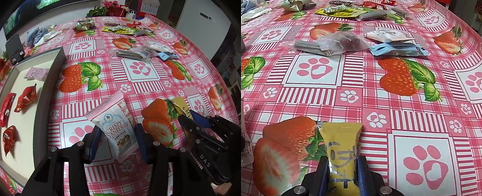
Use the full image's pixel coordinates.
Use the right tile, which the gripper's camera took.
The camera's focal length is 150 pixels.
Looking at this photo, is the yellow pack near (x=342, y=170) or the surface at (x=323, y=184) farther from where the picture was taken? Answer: That's the yellow pack near (x=342, y=170).
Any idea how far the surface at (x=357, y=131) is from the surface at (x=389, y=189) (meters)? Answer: Around 0.062 m.
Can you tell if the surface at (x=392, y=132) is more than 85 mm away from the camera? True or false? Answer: true
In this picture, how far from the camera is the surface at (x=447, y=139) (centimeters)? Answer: Somewhere near 14.5 cm.
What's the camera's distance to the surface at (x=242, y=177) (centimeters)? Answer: It's roughly 9.6 cm from the lens.
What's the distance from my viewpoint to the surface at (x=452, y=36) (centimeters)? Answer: It's about 28.1 cm away.
